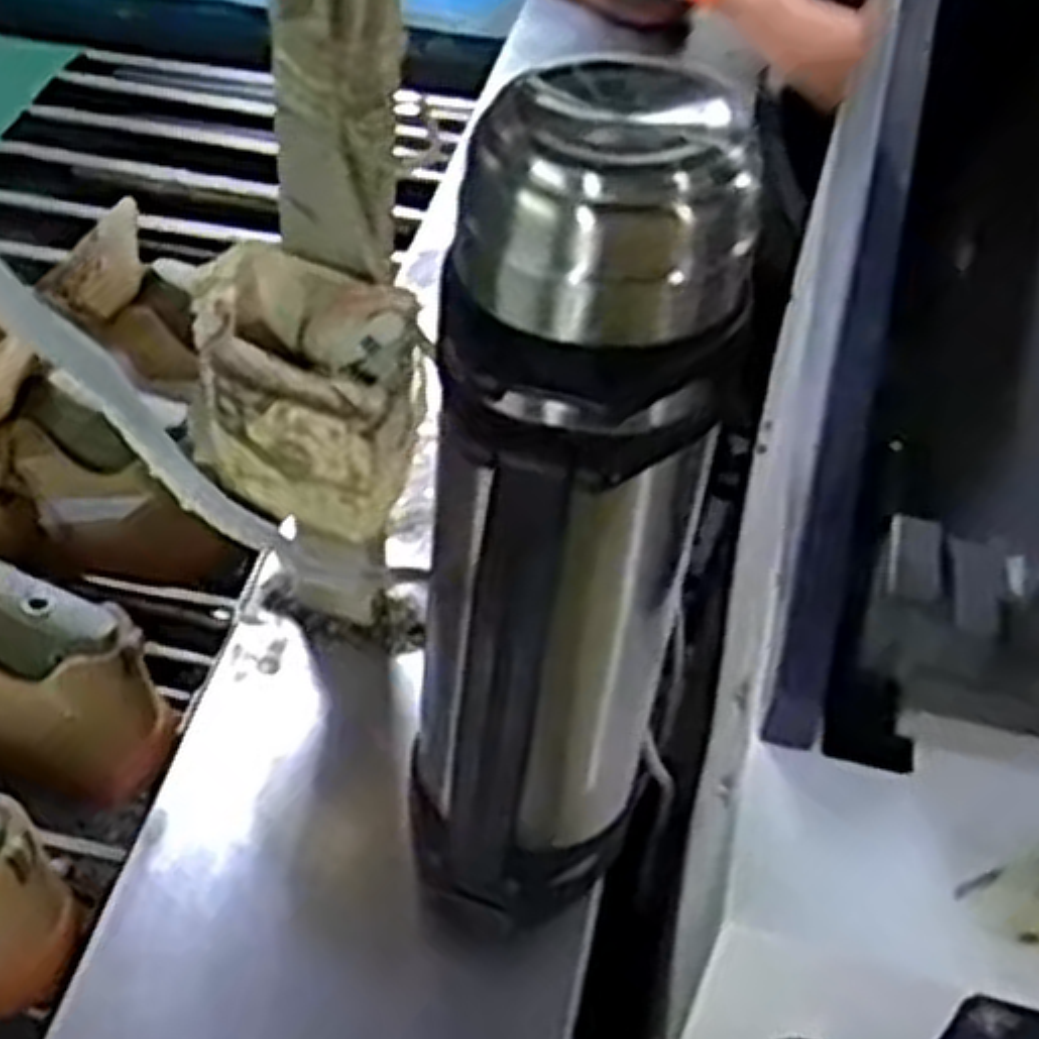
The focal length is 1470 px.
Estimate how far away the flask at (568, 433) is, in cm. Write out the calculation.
Edge pixels: (628, 56), (513, 919)
Real size ≈ 36.4 cm
Size in the image = sqrt((628 - 513)^2 + (919 - 56)^2) = 871 px
Distance = focal length * real size / size in the image = 1470 * 36.4 / 871 = 61.4 cm
